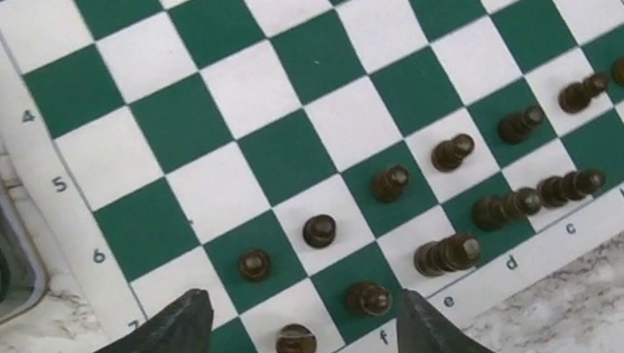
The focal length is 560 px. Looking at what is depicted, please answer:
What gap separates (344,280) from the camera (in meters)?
0.266

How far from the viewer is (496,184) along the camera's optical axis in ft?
0.926

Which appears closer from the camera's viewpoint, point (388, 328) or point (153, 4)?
point (388, 328)

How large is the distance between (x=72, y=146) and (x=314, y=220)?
0.389ft

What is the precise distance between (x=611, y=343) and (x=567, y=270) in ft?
0.141

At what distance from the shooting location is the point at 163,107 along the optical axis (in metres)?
0.275

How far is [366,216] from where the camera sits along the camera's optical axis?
273 mm

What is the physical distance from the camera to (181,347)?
0.376ft

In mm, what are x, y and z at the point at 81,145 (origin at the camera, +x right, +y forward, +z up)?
(-107, 267, 14)

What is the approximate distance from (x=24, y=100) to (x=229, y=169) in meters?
0.100

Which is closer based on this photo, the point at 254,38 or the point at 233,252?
the point at 233,252

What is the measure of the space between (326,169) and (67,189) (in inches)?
4.74

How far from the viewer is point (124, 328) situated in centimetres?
25.2

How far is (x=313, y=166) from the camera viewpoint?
275 mm

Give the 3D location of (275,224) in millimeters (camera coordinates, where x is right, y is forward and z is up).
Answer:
(-17, 268, -23)

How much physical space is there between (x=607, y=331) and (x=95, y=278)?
0.820 feet

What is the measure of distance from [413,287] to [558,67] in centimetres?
14.0

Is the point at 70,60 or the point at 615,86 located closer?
the point at 70,60

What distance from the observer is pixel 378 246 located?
270 millimetres

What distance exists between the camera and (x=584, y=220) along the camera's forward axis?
28.2cm

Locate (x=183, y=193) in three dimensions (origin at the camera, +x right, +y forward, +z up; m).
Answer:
(-0.060, 0.267, -0.008)
